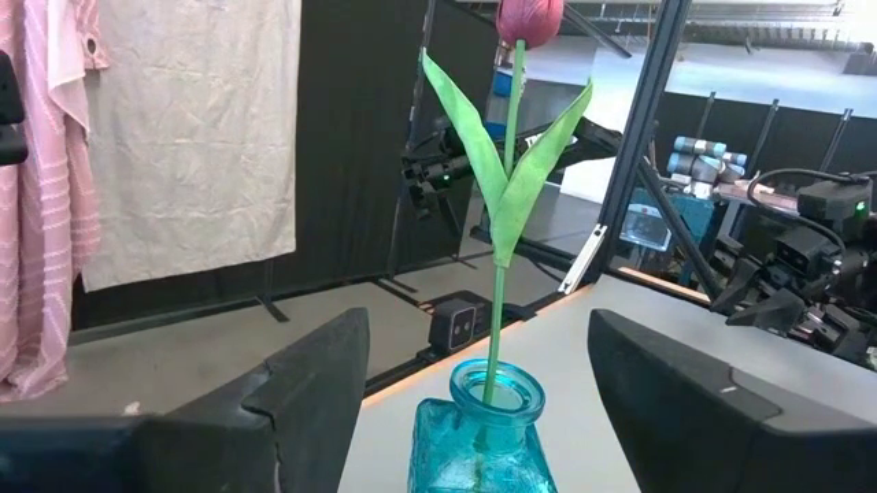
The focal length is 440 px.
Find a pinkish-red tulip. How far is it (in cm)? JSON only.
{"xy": [537, 29], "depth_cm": 22.8}
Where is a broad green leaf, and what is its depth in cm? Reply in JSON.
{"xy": [537, 162], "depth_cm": 22.2}
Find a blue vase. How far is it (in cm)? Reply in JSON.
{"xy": [476, 449], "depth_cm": 20.6}
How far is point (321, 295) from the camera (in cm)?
247.6
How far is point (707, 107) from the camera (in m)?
4.055
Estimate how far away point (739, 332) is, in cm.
66.8
